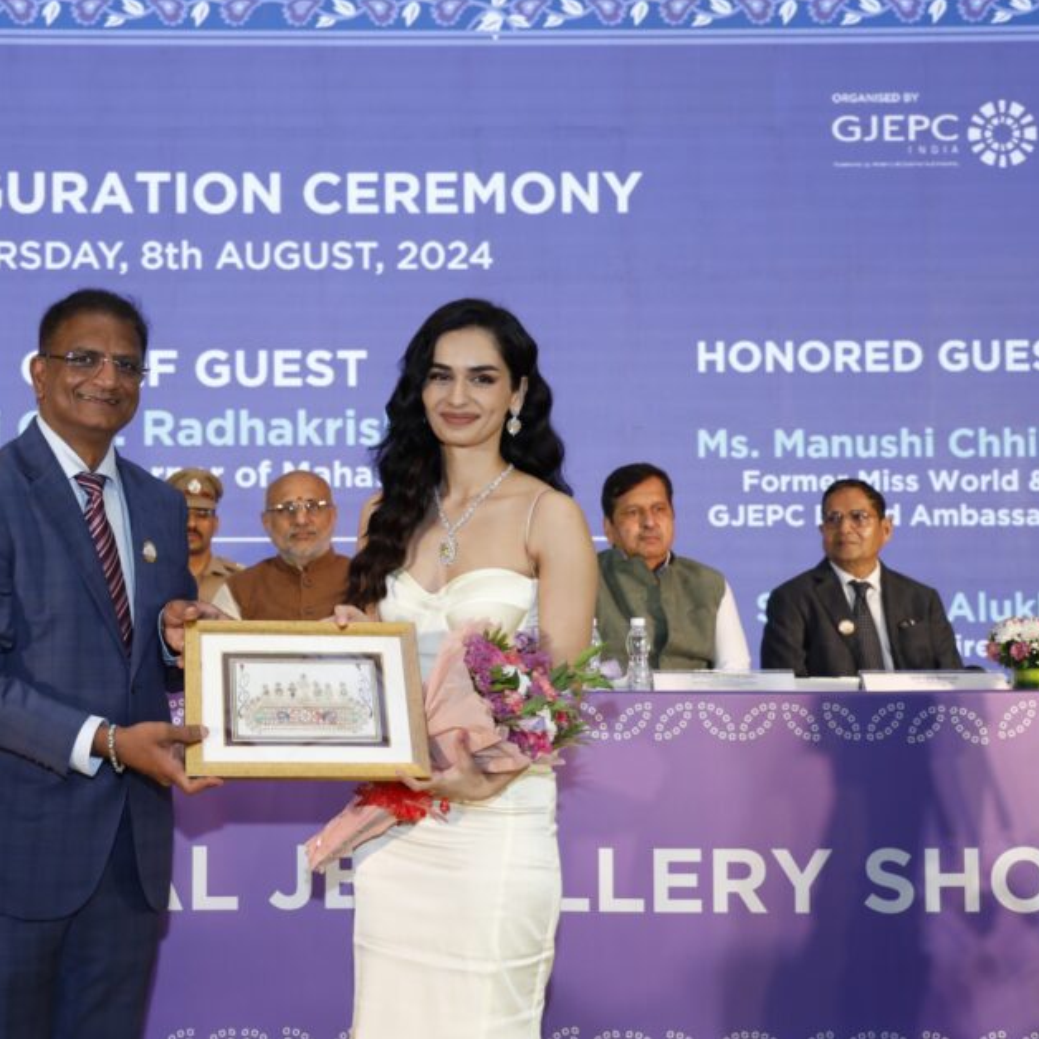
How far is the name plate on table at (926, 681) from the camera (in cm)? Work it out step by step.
Opposite edges: (860, 682), (1008, 681)
Physical size ≈ 31.6 cm
Size in the image = √((1008 - 860)² + (682 - 681)²) = 148 px
Focal length ≈ 1750 px
Depth = focal length × physical size / size in the image = 1750 × 31.6 / 148 = 373.6 cm
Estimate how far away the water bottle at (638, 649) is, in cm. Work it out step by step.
Opposite edges: (638, 616), (640, 691)
Physical size ≈ 16.7 cm
Size in the image = √((640 - 638)² + (691 - 616)²) = 75 px
Depth = focal length × physical size / size in the image = 1750 × 16.7 / 75 = 389.7 cm
